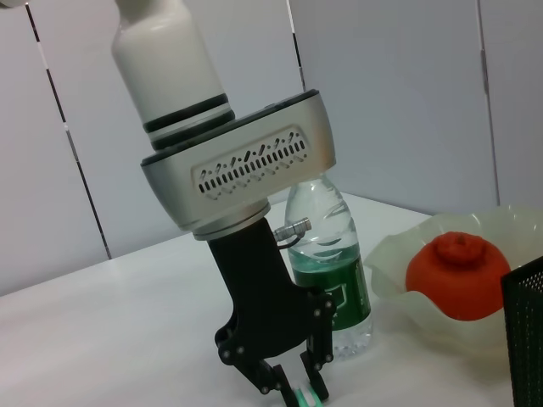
Relative to the camera, the upright bottle at pixel (327, 270) sits at a depth of 0.412 m.
The picture puts the point at (240, 131) at a depth of 0.297 m.
The scene depth at the point at (328, 16) is 0.799 m.
The estimated distance from the upright bottle at pixel (327, 270) to the point at (352, 248) is 0.028 m.
The depth of the point at (352, 248) is 0.419 m.
The z-distance from the camera to the point at (192, 281) is 0.671 m.
The 3D distance between the point at (328, 16) and the point at (240, 131) comes to 0.569 m.
The picture puts the point at (81, 43) at a depth of 0.781 m.
